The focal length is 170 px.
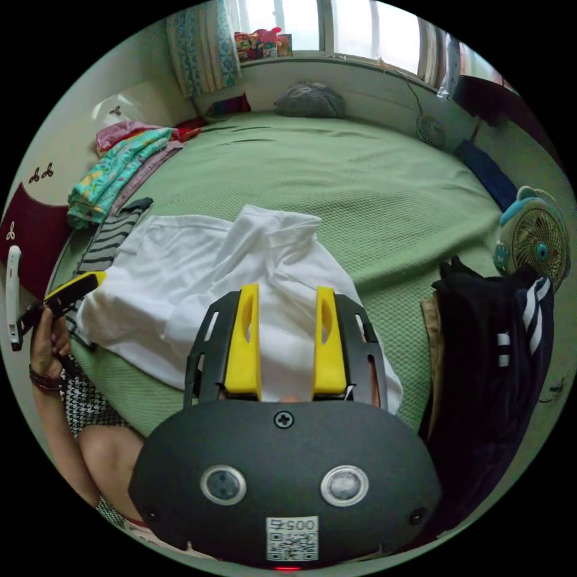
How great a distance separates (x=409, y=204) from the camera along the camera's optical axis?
27.7cm

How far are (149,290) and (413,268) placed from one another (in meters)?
0.426

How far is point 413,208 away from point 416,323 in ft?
0.821

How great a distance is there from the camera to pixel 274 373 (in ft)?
0.532

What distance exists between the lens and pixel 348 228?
10.18 inches

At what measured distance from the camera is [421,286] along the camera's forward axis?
20.5 cm

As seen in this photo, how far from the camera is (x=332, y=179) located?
0.317 meters

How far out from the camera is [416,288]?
204 millimetres

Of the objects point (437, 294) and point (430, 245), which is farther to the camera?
point (430, 245)

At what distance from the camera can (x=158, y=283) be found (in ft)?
0.771

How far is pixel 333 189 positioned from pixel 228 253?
9.65 inches

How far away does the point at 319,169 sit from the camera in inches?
13.36

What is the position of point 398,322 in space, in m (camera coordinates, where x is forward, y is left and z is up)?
(0.189, -0.141, -0.038)

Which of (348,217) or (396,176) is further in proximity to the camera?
(396,176)

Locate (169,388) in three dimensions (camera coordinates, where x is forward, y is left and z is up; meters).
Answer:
(0.177, 0.170, -0.135)

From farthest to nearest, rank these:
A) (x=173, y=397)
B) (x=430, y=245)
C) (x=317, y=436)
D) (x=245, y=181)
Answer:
(x=245, y=181)
(x=430, y=245)
(x=173, y=397)
(x=317, y=436)

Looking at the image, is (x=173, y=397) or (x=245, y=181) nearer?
(x=173, y=397)

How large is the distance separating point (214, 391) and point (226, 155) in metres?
0.621

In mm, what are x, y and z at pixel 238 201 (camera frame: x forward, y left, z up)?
(297, 101, 182)

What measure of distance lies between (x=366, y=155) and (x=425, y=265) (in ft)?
1.451

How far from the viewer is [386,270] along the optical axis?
0.663ft

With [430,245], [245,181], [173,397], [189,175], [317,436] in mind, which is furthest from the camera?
[189,175]

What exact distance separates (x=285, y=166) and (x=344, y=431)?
0.476 metres
